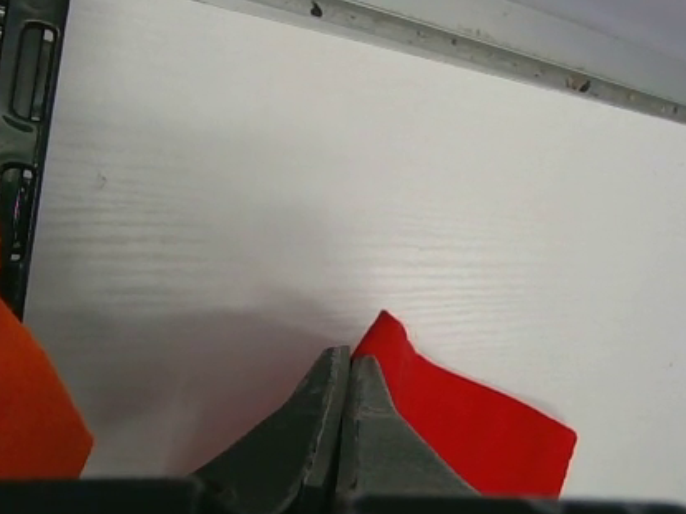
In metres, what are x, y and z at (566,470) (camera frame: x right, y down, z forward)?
(0.092, 0.088, 0.258)

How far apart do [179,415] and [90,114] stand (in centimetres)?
8.7

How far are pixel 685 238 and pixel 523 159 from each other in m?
0.106

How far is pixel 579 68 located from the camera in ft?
0.923

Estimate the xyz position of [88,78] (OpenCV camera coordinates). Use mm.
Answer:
(-68, -48, 179)

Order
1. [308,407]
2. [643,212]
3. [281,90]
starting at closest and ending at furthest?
1. [308,407]
2. [281,90]
3. [643,212]

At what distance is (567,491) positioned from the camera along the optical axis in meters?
0.264

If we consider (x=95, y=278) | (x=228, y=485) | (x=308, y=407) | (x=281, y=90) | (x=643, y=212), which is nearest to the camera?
(x=228, y=485)

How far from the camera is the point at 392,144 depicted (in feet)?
0.731

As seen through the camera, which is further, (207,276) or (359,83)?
(359,83)

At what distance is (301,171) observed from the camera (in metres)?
0.208

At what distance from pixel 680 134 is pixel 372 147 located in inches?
6.47

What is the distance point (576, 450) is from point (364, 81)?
173mm

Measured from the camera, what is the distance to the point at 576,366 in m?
0.265

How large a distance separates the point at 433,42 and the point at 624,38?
10.4 centimetres

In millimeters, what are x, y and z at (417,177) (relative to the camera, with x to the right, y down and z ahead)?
(26, -27, 228)

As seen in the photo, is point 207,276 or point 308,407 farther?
point 207,276

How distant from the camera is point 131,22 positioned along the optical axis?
0.604 feet

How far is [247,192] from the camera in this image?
0.655 feet

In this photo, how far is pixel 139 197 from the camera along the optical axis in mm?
185

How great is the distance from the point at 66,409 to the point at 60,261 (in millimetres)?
61

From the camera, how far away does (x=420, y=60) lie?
8.88 inches

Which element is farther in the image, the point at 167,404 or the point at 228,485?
the point at 167,404
